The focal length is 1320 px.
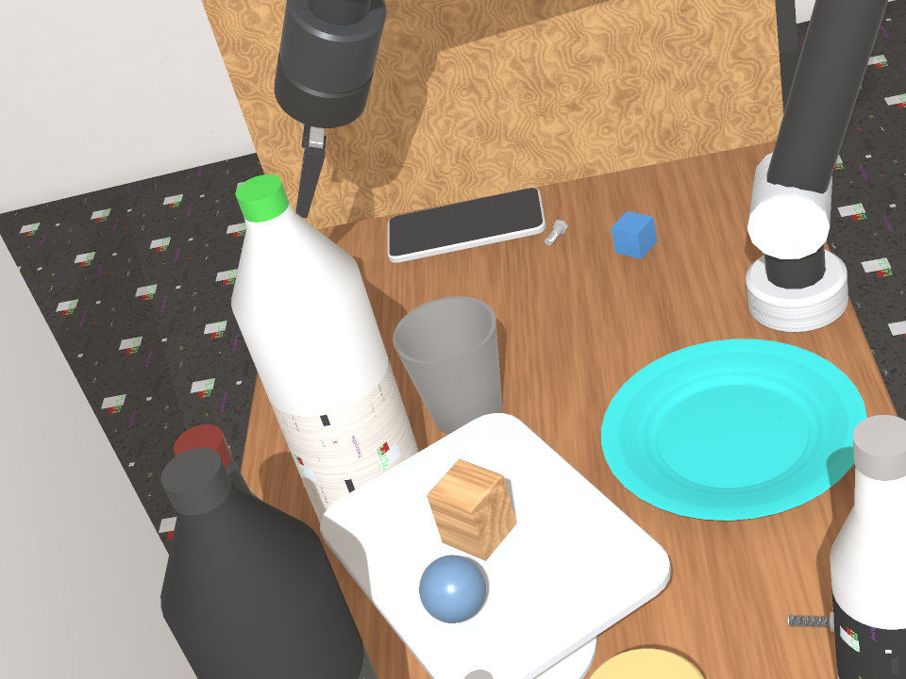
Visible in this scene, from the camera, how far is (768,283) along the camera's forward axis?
1.08 metres

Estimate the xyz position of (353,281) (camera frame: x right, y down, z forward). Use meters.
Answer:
(-0.065, -0.038, 0.862)

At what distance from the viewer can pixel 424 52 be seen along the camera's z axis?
1.31m

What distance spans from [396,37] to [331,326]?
538 millimetres

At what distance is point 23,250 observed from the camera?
3.35 metres

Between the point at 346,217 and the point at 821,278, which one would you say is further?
the point at 346,217

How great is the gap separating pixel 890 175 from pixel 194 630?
2422 mm

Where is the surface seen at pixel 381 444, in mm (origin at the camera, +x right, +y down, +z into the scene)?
(-50, 73, 922)

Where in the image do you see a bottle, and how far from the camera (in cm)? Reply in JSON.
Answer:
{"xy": [316, 348], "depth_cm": 85.6}

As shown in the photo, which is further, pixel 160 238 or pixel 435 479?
pixel 160 238

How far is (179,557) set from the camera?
64.7 centimetres

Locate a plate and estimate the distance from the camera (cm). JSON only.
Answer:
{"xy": [732, 429], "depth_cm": 100.7}

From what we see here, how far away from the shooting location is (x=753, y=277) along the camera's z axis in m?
1.09

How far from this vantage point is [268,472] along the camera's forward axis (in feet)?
3.58

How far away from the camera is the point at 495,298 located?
3.968 ft

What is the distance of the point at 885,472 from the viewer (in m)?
0.66

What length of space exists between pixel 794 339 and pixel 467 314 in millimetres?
267

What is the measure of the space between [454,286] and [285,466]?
25.4cm
